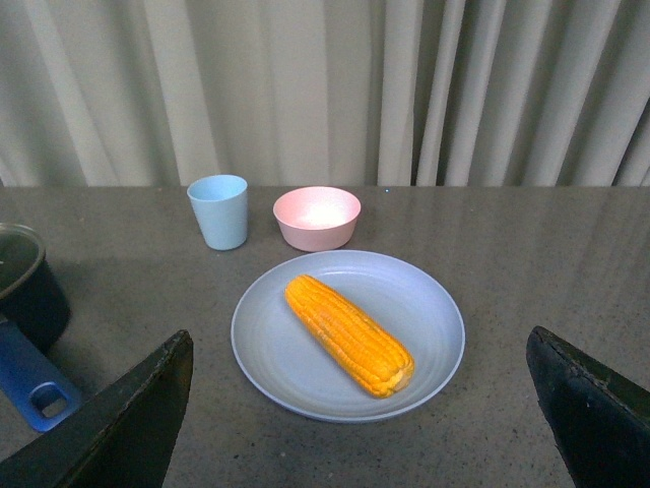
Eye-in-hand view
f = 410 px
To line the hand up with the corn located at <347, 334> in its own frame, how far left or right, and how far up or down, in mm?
right: 11; down: 172
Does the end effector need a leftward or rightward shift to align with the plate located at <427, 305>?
right
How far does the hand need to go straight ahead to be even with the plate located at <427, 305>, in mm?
264
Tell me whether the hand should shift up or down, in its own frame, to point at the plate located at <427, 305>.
down
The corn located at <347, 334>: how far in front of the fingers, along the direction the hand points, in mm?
192
